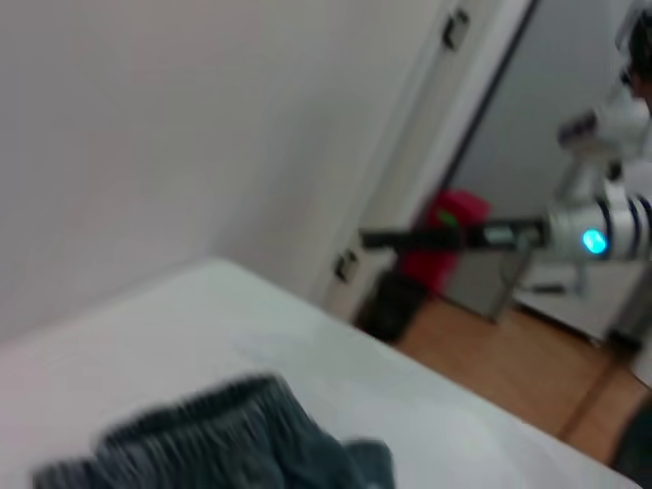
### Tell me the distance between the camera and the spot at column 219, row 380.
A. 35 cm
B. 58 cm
B.

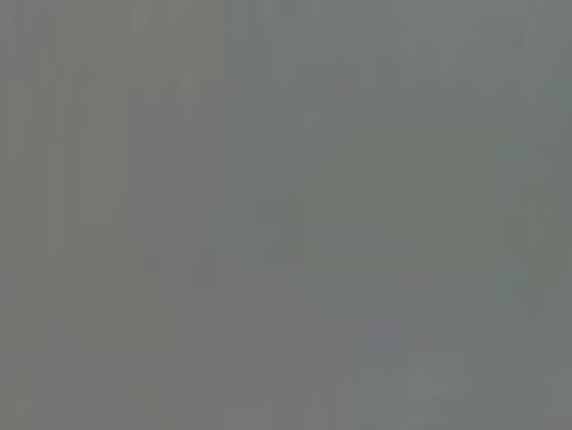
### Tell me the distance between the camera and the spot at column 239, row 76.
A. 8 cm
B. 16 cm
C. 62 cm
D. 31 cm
D.

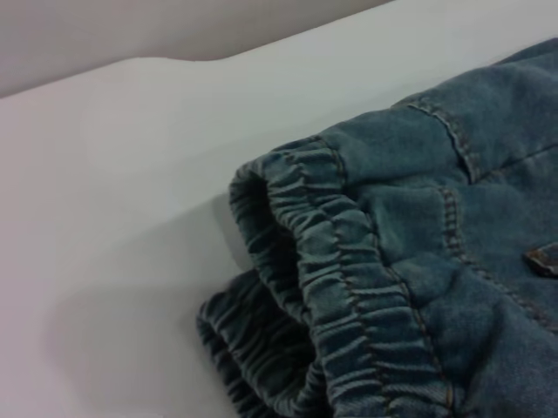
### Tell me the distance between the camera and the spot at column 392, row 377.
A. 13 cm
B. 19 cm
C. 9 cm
B.

